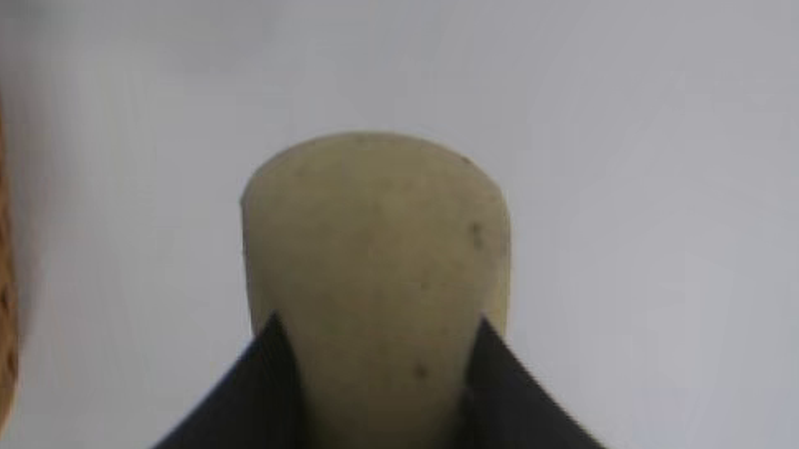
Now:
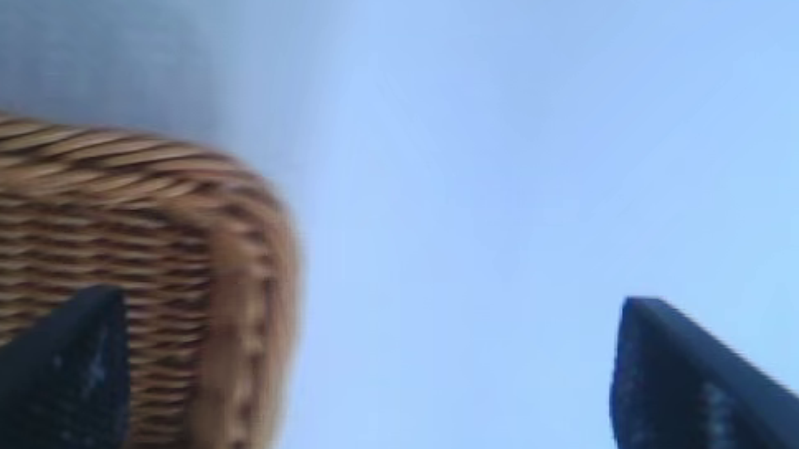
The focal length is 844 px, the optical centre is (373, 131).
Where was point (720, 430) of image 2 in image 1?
on the gripper
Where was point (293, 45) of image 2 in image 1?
out of view
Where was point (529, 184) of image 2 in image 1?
out of view
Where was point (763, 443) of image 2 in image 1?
on the gripper
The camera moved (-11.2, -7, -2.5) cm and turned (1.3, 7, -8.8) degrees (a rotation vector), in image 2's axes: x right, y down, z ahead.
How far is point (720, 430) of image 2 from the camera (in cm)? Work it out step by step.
In image 1: it moves with the camera, so can't triangulate
Depth by eye ≈ 9.2 cm
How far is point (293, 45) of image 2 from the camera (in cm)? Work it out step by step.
In image 1: out of view, so can't triangulate
Depth by eye ≈ 30.2 cm
